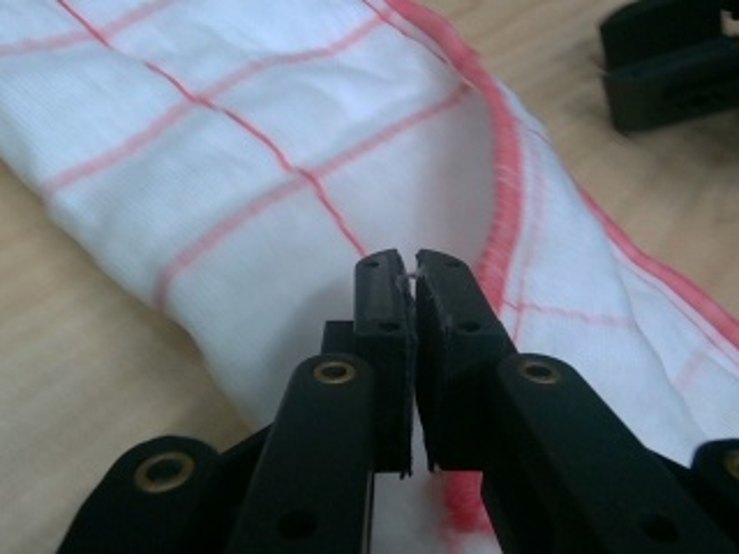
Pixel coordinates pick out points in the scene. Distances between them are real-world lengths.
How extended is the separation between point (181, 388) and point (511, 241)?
85 mm

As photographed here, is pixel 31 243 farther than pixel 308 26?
No

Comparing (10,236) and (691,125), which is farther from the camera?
(691,125)

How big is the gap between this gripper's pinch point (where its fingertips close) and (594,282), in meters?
0.047

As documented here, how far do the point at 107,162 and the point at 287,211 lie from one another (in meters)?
0.052

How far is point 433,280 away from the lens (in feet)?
0.306

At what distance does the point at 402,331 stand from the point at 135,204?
0.083 metres

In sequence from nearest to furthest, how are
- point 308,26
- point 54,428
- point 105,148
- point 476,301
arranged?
point 476,301 → point 54,428 → point 105,148 → point 308,26

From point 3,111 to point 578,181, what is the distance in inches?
6.91

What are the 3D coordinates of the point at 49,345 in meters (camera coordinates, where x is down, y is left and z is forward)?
(0.016, 0.075, 0.115)

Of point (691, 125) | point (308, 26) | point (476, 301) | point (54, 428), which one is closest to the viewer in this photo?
point (476, 301)

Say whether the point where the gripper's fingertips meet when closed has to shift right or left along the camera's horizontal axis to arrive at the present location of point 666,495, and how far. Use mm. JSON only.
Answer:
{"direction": "right", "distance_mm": 22}

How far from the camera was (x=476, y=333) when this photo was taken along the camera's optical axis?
7.7 centimetres

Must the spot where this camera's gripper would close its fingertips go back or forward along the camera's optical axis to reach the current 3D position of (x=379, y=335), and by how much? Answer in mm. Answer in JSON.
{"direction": "back", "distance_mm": 35}

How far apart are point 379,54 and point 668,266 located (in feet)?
0.388

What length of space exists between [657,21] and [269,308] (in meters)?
0.182

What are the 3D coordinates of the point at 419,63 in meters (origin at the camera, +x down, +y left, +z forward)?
(-0.073, -0.017, 0.171)

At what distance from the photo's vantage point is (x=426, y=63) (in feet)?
0.564

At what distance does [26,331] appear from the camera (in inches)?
4.55

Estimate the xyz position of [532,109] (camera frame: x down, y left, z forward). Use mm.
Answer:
(-62, -61, 187)

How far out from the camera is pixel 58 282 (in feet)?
0.403

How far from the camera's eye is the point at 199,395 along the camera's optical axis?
11.3 cm

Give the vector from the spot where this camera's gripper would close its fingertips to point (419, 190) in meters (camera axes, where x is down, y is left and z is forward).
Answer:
(-0.031, -0.006, 0.024)

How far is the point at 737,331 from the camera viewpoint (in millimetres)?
155

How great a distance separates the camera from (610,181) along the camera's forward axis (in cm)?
17.7

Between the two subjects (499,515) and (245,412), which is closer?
(499,515)

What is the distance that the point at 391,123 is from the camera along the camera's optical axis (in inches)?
5.96
